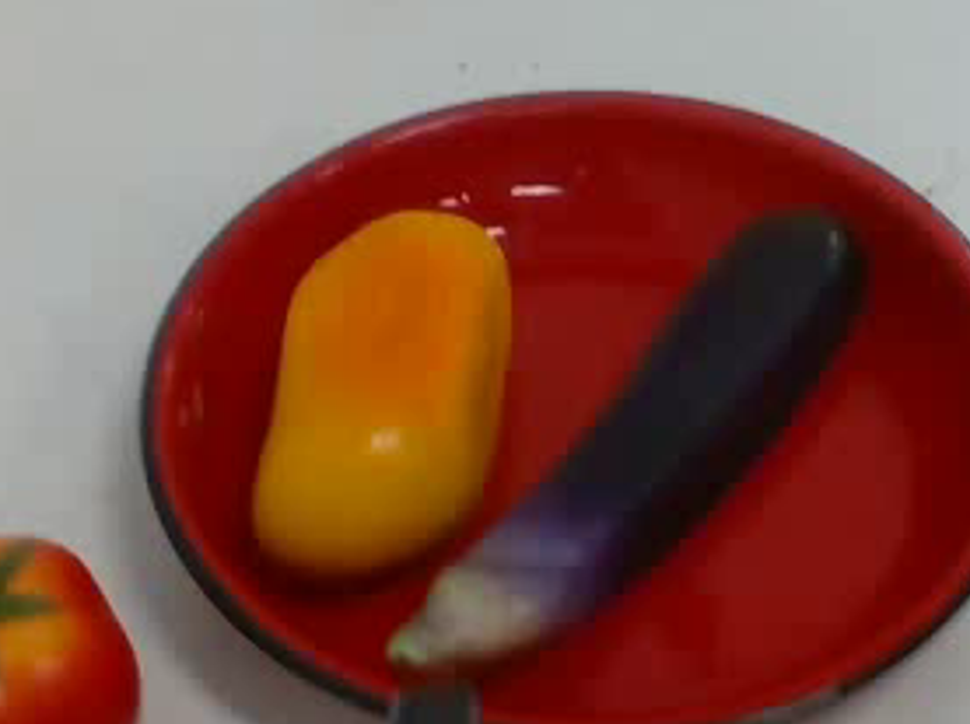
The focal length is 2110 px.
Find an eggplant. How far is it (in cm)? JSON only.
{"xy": [761, 323], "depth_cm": 57.4}
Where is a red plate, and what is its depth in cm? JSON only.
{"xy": [870, 519], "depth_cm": 57.4}
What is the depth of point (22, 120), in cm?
68.4
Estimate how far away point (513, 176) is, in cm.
65.1
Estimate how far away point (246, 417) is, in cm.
58.4
